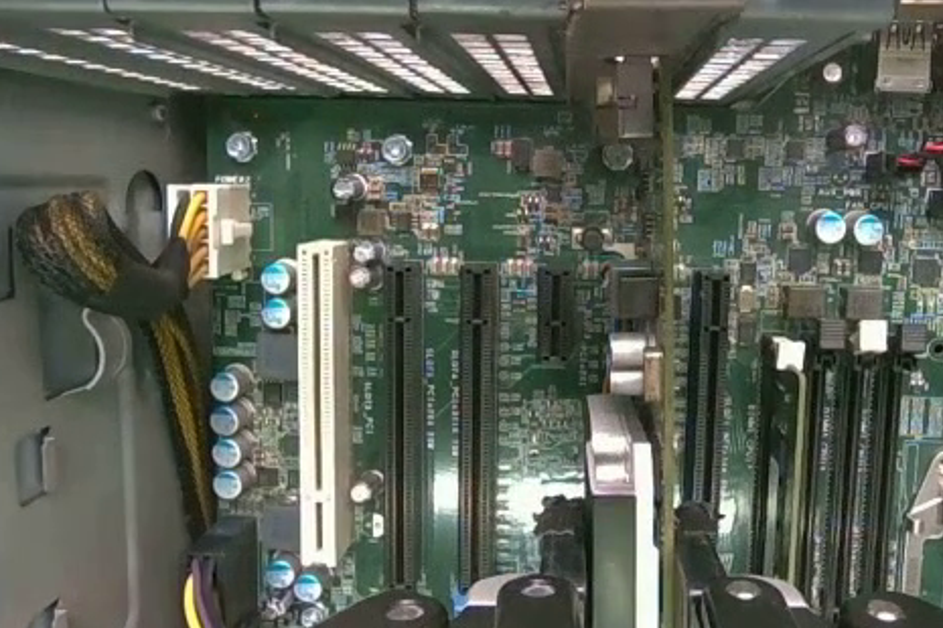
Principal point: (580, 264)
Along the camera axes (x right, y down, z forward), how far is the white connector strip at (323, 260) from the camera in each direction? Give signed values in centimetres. (-6.5, -0.1, 20.2)
